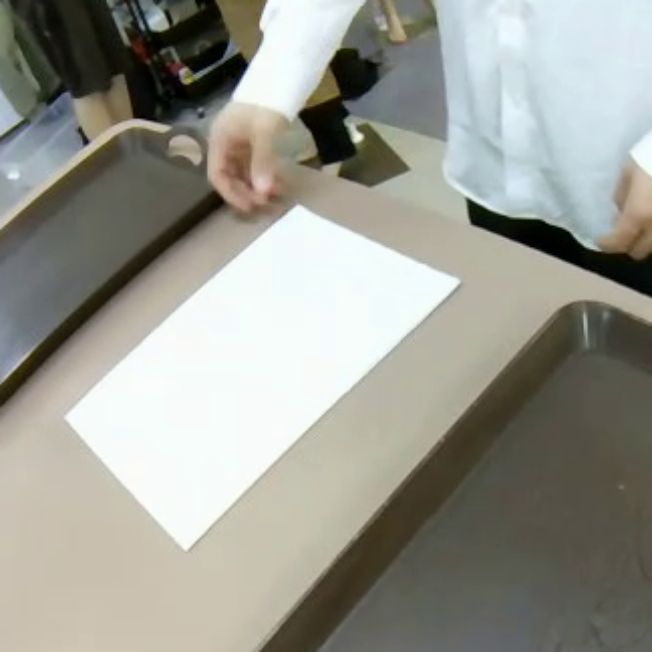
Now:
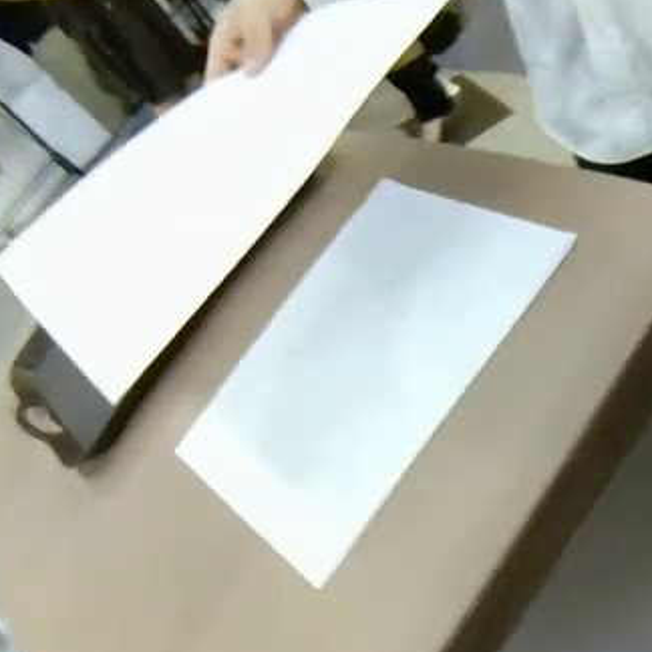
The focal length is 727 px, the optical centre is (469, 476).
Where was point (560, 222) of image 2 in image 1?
[447, 267]
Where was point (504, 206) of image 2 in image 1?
[400, 246]
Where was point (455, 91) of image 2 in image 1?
[359, 139]
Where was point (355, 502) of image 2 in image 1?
[231, 480]
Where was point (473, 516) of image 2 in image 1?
[337, 502]
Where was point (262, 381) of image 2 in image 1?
[157, 365]
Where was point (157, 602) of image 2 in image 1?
[31, 552]
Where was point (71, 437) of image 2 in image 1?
out of view
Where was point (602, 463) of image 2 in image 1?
[456, 468]
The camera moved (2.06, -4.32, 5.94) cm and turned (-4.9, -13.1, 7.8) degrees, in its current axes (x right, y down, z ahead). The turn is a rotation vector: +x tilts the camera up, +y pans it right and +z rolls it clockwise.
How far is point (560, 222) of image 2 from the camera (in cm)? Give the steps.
In image 1: (447, 267)
Lens distortion: too large to triangulate
Estimated depth ≈ 50.3 cm
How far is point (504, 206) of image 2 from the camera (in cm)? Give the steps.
In image 1: (400, 246)
Lens distortion: too large to triangulate
Estimated depth ≈ 53.3 cm
